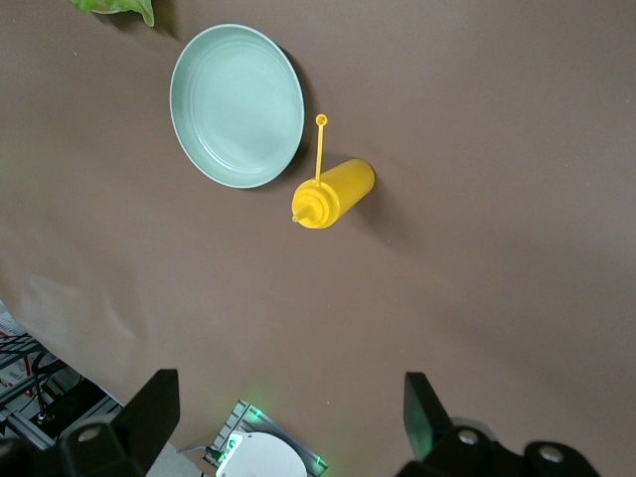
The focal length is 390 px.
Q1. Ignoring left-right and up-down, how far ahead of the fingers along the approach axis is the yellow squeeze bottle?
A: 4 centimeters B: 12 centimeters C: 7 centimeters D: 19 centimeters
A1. D

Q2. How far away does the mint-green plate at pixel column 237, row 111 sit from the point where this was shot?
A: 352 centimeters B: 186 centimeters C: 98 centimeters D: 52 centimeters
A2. D

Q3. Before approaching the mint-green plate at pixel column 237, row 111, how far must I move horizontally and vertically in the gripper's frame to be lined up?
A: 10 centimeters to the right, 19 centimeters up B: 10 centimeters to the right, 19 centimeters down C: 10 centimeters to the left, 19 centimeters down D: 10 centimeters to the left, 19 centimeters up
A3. D

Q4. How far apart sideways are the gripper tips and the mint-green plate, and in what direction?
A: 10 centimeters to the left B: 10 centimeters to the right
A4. A

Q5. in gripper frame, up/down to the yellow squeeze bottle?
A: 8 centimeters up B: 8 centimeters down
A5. A

